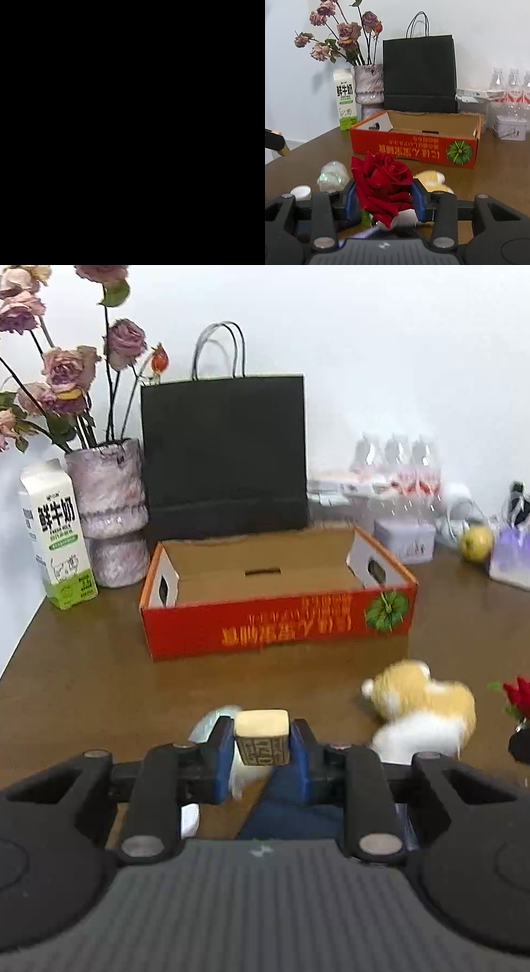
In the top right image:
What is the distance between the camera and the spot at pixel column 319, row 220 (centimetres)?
6.7 cm.
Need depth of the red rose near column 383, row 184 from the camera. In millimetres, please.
124 mm.
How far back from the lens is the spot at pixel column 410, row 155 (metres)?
0.489 m.
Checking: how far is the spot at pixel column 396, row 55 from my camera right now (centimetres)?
67.8 cm.
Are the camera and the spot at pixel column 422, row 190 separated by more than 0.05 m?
Yes.
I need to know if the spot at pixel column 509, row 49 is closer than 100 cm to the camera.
Yes.
